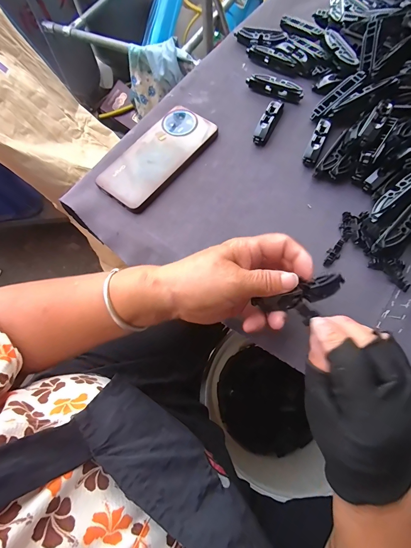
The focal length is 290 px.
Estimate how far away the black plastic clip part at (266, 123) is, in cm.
38.2
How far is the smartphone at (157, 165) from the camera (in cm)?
37.3
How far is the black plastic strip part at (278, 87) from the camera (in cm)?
40.4
